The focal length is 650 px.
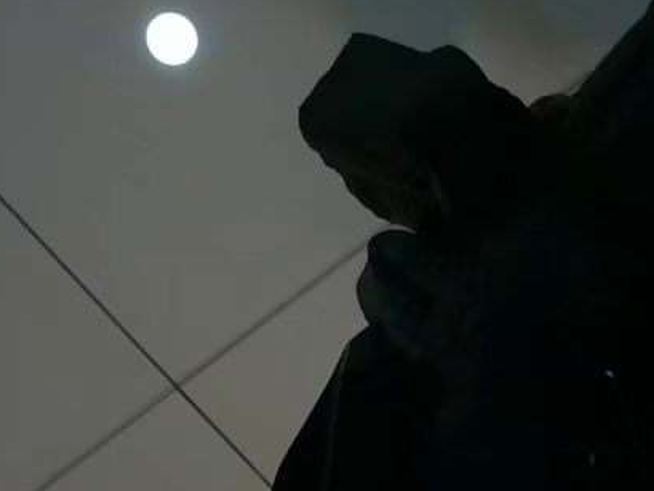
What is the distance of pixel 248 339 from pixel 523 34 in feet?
1.146

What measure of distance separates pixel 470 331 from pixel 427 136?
28 mm

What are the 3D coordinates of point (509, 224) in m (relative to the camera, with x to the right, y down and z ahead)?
(0.024, -0.003, 0.086)

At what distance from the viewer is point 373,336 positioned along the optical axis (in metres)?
0.096

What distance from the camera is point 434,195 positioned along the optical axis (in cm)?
9.1

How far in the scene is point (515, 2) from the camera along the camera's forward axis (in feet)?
1.637

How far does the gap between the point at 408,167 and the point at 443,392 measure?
1.23 inches

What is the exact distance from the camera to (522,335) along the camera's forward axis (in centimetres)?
7.9

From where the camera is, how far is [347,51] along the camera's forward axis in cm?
10.7

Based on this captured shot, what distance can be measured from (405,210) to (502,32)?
0.454 metres

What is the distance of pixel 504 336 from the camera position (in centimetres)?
8.0

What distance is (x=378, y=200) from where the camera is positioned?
0.351 feet

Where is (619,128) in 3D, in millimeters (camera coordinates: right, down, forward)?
(42, -17, 90)

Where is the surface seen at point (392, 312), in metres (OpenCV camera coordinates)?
(0.010, 0.010, 0.094)

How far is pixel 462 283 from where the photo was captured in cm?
8.5

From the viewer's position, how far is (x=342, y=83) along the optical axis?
10.1 cm
